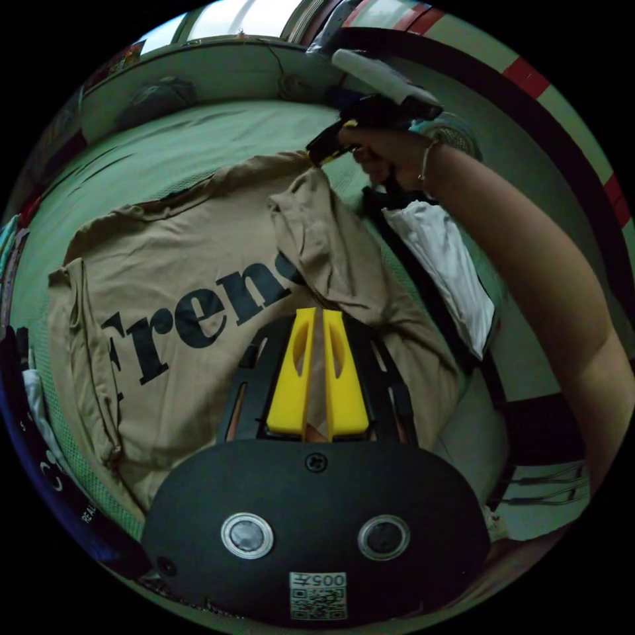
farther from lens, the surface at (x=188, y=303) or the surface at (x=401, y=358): the surface at (x=401, y=358)
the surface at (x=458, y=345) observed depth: 391 mm
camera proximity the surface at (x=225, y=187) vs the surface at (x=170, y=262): the surface at (x=170, y=262)
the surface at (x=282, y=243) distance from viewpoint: 312 mm
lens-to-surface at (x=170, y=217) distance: 256 mm
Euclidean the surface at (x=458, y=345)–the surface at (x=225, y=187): 653 mm
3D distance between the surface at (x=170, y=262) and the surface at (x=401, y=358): 439 mm
